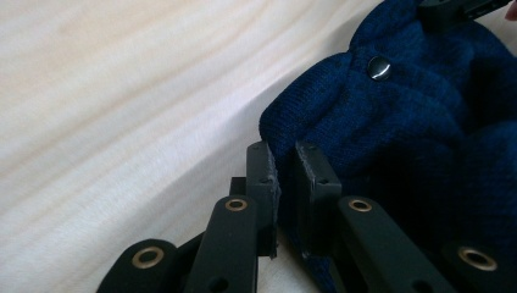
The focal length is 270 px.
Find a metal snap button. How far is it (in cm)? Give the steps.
Pixel: (379, 67)
Edges: (367, 68), (390, 68)
Span in pixels = 390 - 367 = 23 px
Physical span: about 1.1 cm
Distance = focal length * physical span / span in pixels = 270 * 1.1 / 23 = 12.9 cm
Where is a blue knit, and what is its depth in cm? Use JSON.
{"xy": [395, 133], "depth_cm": 11.2}
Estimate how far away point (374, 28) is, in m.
0.137
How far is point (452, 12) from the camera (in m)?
0.143
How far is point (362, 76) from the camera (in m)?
0.127
